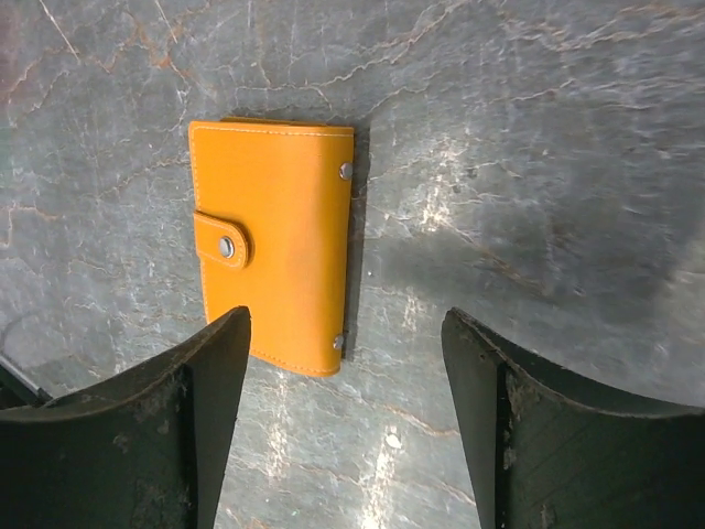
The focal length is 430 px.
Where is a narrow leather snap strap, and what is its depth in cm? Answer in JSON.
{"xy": [221, 241], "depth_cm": 18.8}
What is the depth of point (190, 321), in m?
0.255
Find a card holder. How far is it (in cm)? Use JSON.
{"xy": [270, 179], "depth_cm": 17.0}
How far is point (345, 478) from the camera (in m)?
0.216
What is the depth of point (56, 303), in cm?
34.5
